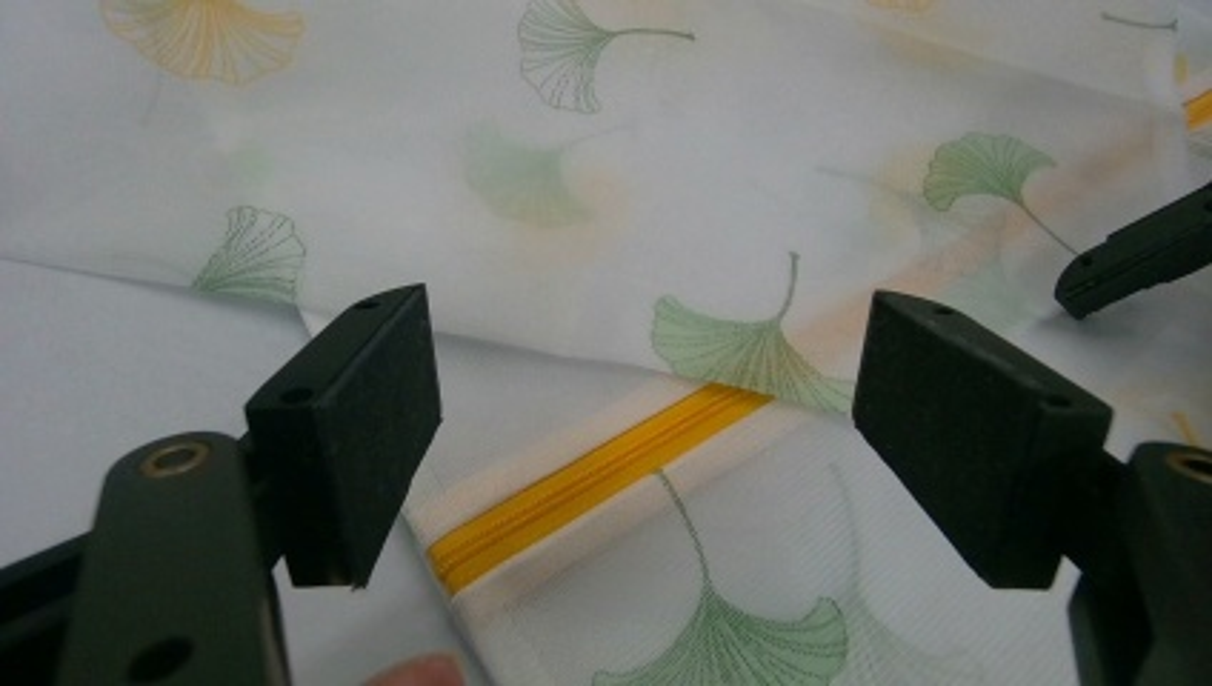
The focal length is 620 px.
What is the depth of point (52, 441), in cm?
14.0
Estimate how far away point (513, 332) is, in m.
0.165
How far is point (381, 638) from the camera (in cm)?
12.2
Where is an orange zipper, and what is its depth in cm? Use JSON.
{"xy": [601, 478], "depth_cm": 14.4}
